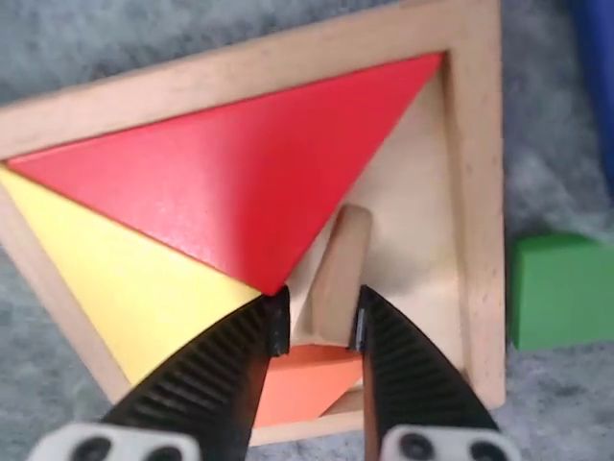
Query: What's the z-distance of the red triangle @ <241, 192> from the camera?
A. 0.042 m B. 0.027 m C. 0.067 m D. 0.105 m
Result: D. 0.105 m
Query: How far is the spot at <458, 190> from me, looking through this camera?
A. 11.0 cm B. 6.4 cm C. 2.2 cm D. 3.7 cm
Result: A. 11.0 cm
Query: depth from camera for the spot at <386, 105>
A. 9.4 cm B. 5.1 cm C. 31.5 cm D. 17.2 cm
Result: A. 9.4 cm
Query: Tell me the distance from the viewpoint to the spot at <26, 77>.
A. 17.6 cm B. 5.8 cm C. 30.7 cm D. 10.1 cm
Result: D. 10.1 cm
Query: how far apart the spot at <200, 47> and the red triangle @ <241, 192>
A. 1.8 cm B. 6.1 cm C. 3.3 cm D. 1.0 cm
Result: C. 3.3 cm
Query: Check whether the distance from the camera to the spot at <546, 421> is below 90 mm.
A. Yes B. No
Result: B. No
